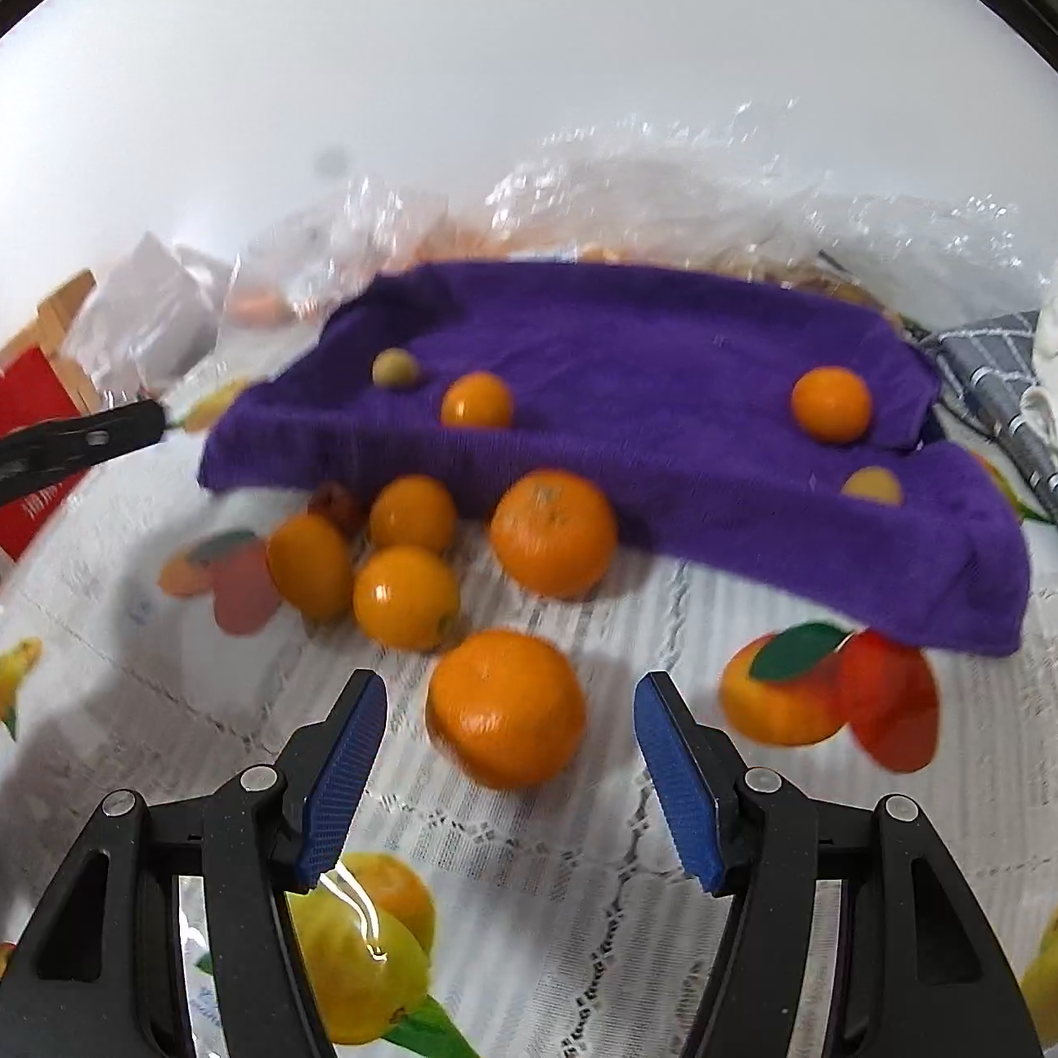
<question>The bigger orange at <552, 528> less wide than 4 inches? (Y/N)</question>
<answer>Y.</answer>
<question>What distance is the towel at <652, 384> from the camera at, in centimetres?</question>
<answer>About 24.3 centimetres from the camera.</answer>
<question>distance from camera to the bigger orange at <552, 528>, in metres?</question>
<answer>Roughly 0.152 metres.</answer>
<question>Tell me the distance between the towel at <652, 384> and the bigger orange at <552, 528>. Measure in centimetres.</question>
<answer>Around 13.5 centimetres.</answer>
